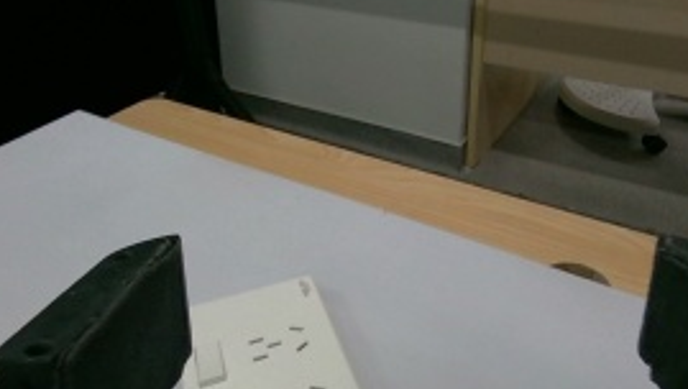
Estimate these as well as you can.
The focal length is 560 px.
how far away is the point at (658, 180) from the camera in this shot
1525 millimeters
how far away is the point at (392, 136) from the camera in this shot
1704 millimeters
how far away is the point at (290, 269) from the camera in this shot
389 millimeters
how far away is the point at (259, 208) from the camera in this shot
457 millimeters
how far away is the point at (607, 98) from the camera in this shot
1716 millimeters
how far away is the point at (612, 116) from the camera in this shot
1659 millimeters
